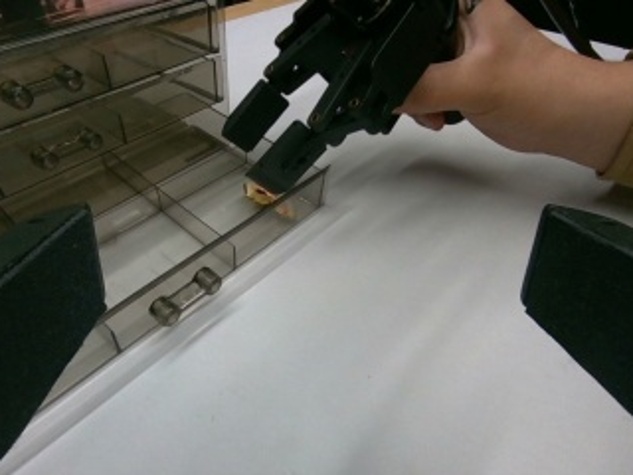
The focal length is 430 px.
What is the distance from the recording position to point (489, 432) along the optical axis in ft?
0.59

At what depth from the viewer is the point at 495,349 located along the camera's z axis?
211 millimetres

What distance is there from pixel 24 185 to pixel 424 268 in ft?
0.71

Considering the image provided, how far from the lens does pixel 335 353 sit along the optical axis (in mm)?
200

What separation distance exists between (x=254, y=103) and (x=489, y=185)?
17.4 cm

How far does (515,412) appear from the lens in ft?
0.61

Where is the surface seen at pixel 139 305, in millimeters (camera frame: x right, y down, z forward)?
(-77, 30, 182)

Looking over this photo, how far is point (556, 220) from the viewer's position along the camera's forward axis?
3.22 inches

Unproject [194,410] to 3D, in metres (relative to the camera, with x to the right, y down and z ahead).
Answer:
(-0.050, 0.071, 0.173)

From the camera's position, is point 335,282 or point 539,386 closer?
point 539,386

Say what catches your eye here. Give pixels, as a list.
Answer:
- pin [271, 198]

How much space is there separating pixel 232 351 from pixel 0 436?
139mm

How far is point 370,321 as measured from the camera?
8.49 inches

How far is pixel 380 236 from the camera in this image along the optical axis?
0.860 ft

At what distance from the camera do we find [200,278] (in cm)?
20.2

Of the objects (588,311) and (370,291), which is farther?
(370,291)

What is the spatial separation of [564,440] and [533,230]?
13.4 centimetres
